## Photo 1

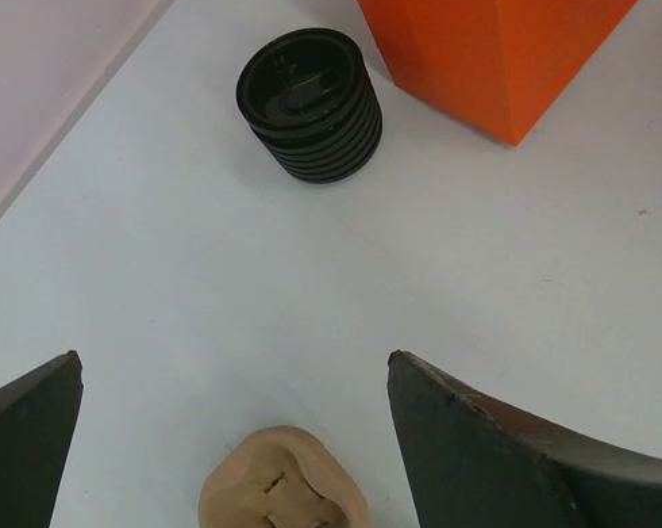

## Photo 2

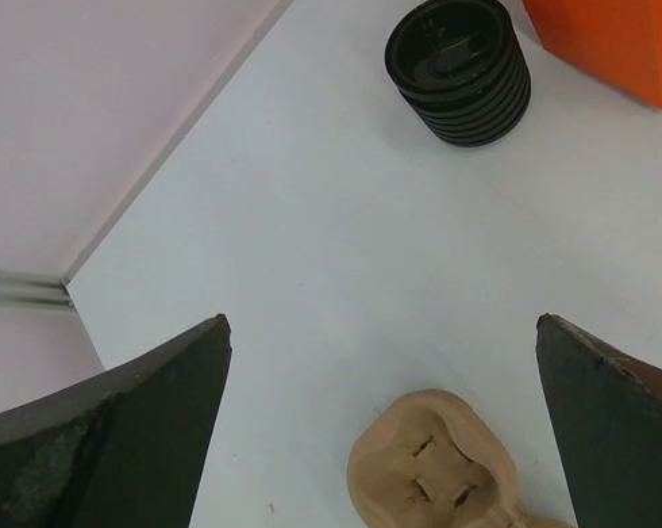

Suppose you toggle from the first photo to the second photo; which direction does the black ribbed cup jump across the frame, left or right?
right
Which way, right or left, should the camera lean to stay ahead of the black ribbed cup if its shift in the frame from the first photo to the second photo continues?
right
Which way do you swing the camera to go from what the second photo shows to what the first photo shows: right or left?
right
